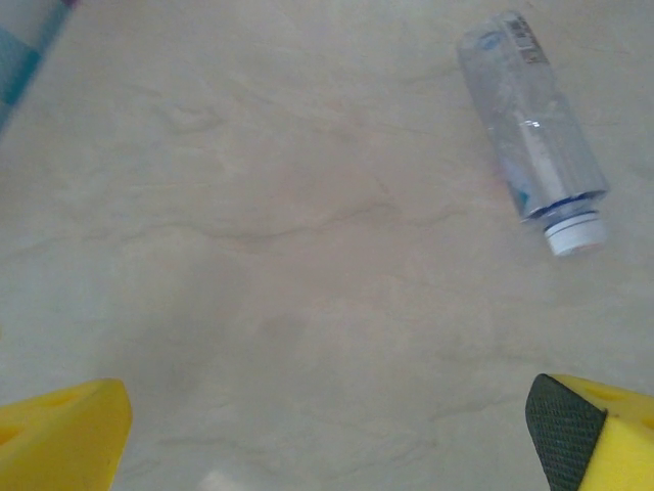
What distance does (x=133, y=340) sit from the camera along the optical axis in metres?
0.38

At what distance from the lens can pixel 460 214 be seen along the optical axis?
1.041 feet

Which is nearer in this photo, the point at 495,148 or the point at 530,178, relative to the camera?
the point at 530,178

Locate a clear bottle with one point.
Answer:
(531, 139)

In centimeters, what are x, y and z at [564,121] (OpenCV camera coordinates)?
(16.0, -8.3, 26.3)

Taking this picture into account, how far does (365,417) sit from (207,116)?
0.33 m

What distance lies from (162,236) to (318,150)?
0.18 m

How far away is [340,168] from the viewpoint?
0.36 meters

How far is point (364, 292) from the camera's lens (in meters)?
0.33

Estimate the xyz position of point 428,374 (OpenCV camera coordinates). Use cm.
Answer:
(7.8, 9.4, 29.5)

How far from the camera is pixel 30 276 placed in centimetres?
44.5

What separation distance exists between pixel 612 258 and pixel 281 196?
263mm

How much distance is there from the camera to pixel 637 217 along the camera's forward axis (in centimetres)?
27.9

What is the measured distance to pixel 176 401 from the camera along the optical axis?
352 millimetres

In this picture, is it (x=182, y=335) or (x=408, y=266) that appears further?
(x=182, y=335)

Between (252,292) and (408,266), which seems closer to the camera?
(408,266)

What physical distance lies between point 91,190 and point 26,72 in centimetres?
29.3

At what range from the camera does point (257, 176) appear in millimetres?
385
